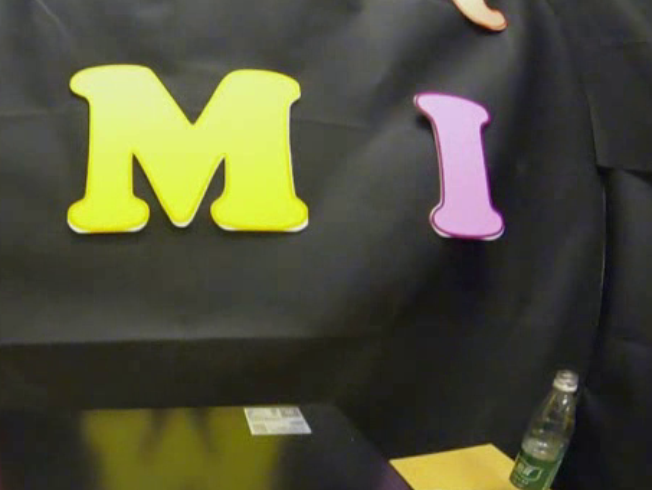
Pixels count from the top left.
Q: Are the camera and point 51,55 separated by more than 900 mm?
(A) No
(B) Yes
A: A
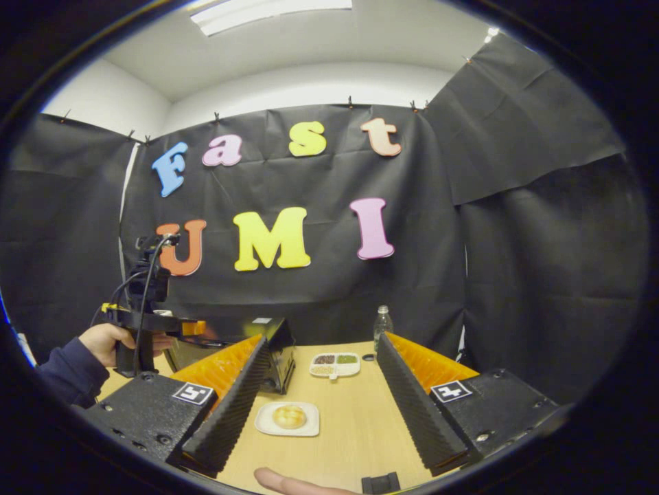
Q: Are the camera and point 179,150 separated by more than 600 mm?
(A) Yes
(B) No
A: A
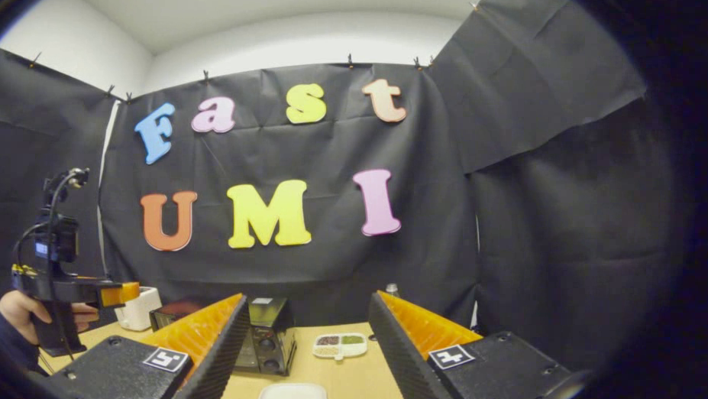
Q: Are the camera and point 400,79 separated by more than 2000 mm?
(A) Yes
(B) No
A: B
